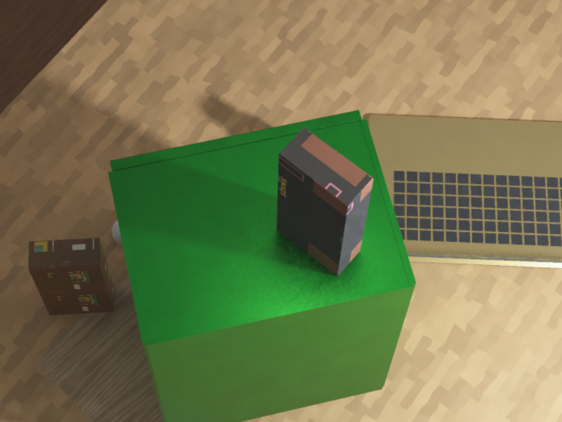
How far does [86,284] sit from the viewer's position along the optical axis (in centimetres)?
166.0

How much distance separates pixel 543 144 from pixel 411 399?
1.471 ft

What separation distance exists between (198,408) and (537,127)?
2.258 feet

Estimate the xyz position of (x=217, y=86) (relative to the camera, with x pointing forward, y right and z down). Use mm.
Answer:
(1919, -98, -192)

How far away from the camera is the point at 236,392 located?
5.146 ft

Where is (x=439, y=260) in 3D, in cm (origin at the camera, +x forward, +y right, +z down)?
(158.5, 20.3, 6.3)

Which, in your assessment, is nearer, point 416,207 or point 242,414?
point 242,414

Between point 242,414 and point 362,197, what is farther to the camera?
point 242,414

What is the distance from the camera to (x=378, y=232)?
1388 millimetres

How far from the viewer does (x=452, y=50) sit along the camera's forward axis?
6.406 feet

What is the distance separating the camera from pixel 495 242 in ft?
5.91

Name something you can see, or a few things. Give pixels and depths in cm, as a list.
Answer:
- box (72, 276): 163.0 cm

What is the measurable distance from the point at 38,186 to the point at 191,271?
0.56 metres

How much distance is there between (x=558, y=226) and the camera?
1.81 meters

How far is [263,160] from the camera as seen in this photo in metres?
1.42

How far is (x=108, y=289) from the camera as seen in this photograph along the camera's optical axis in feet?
5.58

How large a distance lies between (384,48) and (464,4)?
156 millimetres

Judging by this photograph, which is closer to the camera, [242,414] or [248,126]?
[242,414]
